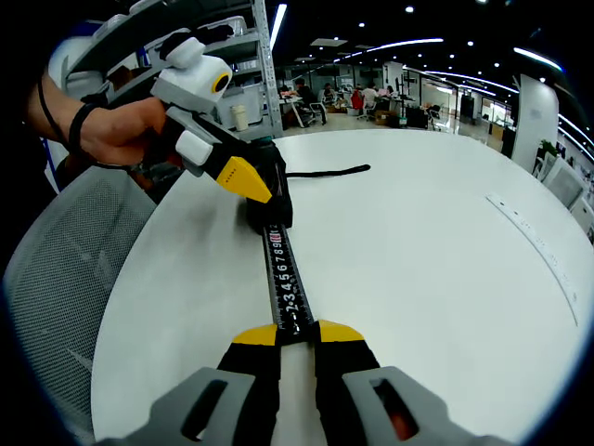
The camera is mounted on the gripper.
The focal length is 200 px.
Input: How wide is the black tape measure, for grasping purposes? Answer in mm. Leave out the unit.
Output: 23
